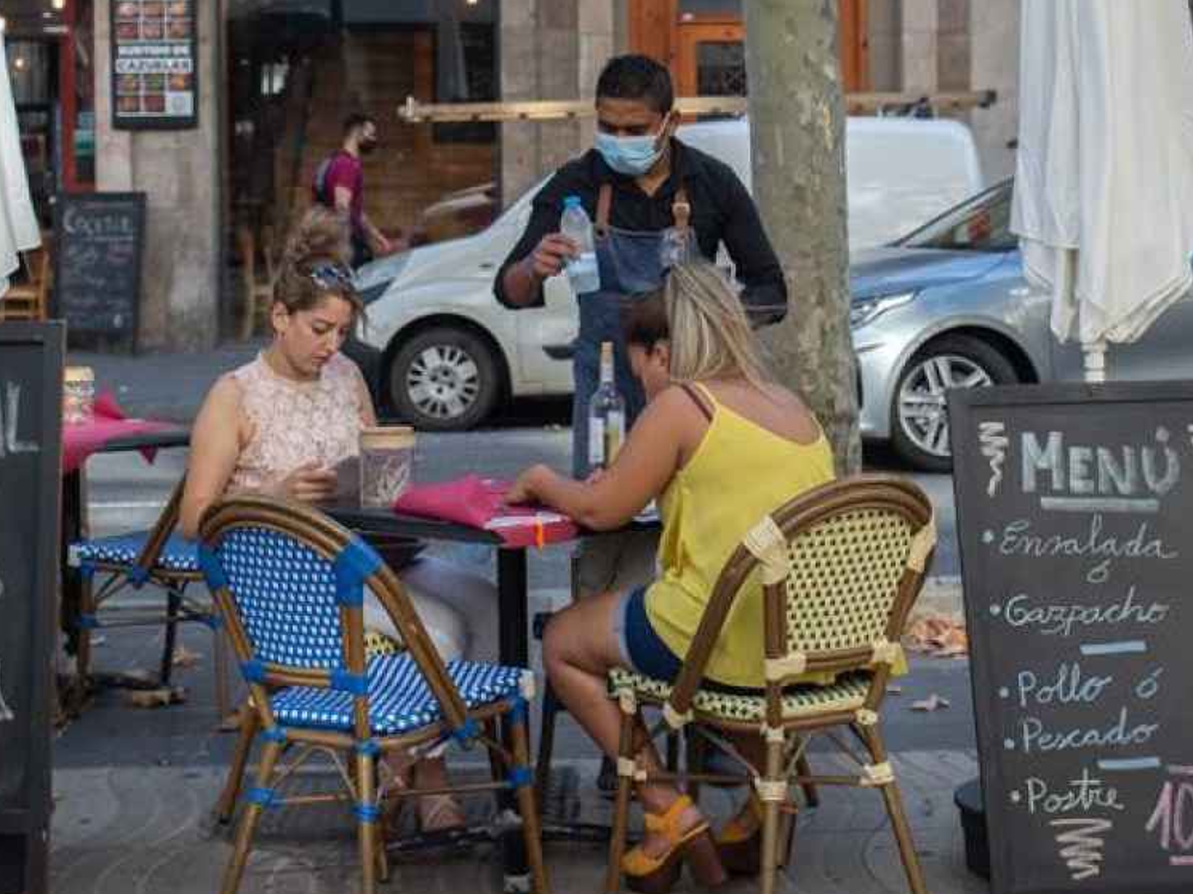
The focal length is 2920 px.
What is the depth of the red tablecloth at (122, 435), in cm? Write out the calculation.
Edge pixels: (62, 450), (182, 429)
Physical size ~ 37.0 cm
Apparent size = sqrt((182 - 62)**2 + (450 - 429)**2) = 122 px
Depth = focal length * physical size / apparent size = 2920 * 37.0 / 122 = 885.6 cm
